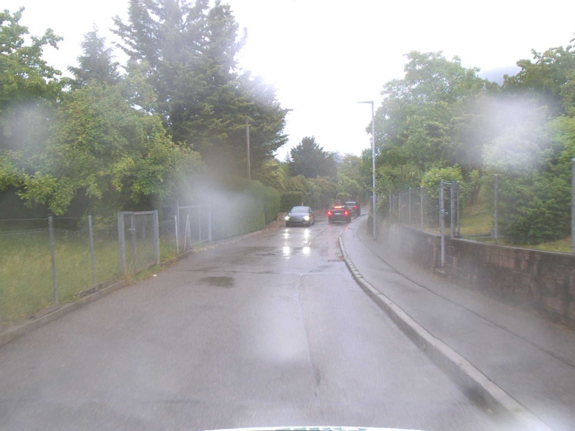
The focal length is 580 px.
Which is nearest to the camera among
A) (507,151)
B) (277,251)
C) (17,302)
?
(17,302)

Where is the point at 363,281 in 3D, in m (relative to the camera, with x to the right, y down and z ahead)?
(1.63, 1.34, 12.41)

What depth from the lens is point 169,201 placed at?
24.0 m

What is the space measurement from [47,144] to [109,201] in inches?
101

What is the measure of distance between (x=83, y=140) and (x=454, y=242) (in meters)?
10.6

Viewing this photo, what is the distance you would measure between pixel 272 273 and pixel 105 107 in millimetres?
7130

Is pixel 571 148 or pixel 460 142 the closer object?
pixel 571 148

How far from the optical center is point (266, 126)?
4258 centimetres

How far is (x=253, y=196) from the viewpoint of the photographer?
102 feet

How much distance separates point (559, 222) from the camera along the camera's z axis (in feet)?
31.1

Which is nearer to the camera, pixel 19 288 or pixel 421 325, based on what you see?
pixel 421 325

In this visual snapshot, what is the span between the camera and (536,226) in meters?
9.62

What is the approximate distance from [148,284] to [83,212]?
6978mm

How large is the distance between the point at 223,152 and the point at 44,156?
28.2m

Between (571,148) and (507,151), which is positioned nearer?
(571,148)

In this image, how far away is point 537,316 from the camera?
744 centimetres

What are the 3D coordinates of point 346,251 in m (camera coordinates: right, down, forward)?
(1.88, 1.08, 18.54)

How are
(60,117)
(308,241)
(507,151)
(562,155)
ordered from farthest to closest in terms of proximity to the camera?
1. (308,241)
2. (60,117)
3. (507,151)
4. (562,155)

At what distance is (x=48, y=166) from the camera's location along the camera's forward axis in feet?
55.8

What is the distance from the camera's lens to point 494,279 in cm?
933

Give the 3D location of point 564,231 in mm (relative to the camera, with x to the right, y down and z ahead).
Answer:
(4563, 257, 9552)

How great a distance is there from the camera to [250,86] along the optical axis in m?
40.0

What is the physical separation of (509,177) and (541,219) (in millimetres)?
839
